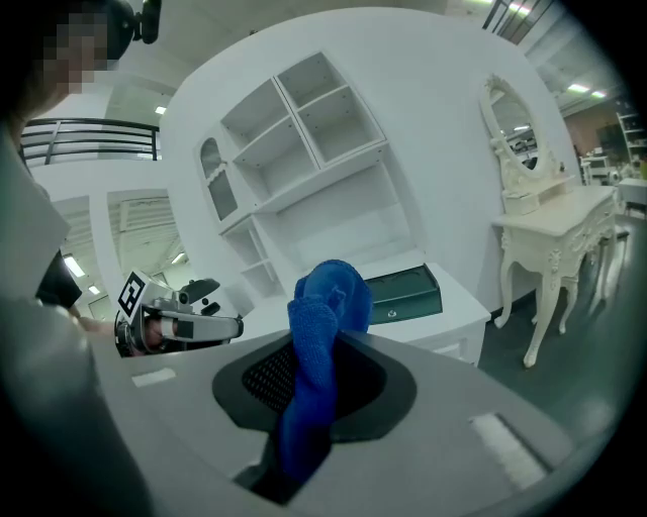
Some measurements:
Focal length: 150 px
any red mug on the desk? No, no red mug there.
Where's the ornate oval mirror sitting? It's on top of the white vanity table with curved legs, on the right.
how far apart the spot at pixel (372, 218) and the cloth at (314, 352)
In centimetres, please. approximately 83.5 cm
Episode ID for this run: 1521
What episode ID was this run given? This run's episode ID is 1521.
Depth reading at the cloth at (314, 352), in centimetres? approximately 7.8 cm
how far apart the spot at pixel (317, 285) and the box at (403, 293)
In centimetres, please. approximately 31.9 cm
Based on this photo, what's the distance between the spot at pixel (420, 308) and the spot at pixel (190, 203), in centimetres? approximately 189.9 cm
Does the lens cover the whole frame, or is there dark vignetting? There's dark vignetting, with the corners blacked out by the fisheye lens.
